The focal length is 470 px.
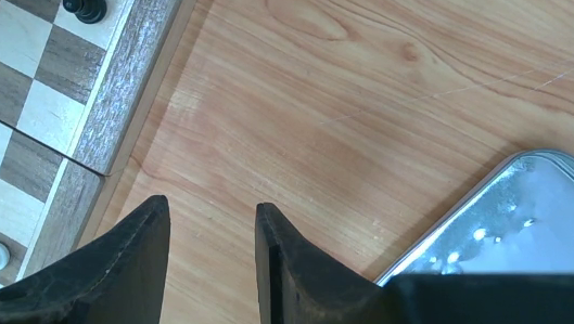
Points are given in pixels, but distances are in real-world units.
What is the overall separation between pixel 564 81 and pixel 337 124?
4.15 inches

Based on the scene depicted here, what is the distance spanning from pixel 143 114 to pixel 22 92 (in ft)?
0.205

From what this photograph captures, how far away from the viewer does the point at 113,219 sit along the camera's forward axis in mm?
260

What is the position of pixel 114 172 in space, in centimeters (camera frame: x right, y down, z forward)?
(-9.1, 0.6, 23.7)

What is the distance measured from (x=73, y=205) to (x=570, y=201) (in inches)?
9.74

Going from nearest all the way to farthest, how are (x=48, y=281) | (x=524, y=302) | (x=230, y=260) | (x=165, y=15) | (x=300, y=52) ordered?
(x=524, y=302) → (x=48, y=281) → (x=165, y=15) → (x=300, y=52) → (x=230, y=260)

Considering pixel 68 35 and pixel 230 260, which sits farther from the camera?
pixel 230 260

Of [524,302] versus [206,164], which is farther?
[206,164]

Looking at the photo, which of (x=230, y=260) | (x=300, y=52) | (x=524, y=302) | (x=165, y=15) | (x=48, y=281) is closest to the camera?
(x=524, y=302)

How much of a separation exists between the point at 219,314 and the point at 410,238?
0.115m

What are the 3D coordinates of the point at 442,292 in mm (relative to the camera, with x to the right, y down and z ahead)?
(11, 9, 35)

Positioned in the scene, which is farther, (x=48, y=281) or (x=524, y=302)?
(x=48, y=281)

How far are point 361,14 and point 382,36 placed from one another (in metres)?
0.015

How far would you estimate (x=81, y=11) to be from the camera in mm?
204

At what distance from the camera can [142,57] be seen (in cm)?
21.5

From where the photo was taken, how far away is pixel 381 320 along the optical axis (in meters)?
0.040

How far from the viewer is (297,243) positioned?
0.103 m

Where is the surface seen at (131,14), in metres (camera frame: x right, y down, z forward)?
(-0.073, -0.070, 0.211)

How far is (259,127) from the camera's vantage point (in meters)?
0.245

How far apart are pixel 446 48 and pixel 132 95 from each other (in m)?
0.153

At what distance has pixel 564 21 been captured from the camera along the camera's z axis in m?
0.228

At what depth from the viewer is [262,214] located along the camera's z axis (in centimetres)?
12.5

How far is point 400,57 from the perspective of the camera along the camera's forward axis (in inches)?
9.23
